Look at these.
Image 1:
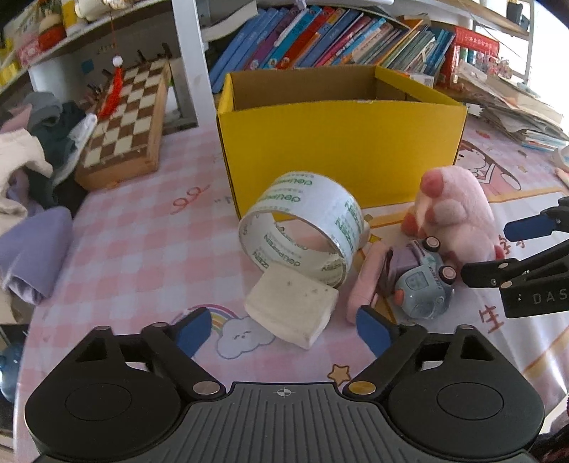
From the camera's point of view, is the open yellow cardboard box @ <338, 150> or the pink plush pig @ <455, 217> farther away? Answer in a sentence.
The open yellow cardboard box, it's more distant.
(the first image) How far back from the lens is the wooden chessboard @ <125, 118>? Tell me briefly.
Looks like 0.348 metres.
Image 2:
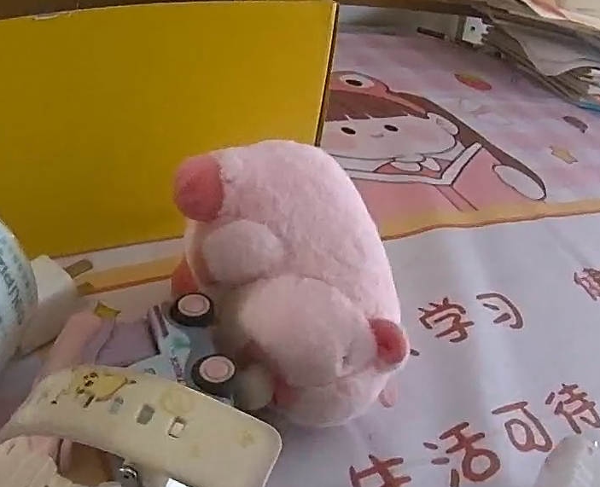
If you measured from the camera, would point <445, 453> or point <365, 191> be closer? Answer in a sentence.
It's point <445, 453>.
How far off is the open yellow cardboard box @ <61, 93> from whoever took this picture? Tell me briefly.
About 0.235 metres from the camera.
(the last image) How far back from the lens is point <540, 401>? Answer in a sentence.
I'd say 0.262 metres.
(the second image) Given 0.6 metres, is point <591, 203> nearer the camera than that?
yes
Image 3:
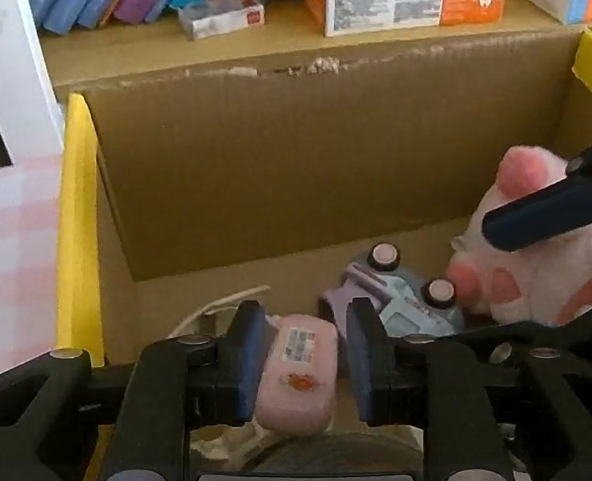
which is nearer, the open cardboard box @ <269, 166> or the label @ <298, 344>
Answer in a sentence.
It's the label.
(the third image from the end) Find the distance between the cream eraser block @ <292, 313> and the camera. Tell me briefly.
Looks like 0.165 metres.
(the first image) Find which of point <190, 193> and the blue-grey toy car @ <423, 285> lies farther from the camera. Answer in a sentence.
I'd go with point <190, 193>.
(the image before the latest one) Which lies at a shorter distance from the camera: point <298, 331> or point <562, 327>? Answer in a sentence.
Point <298, 331> is in front.
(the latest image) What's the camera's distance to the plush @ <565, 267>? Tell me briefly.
0.212 metres.
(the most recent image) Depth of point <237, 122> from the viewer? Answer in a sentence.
It's 0.231 metres away.
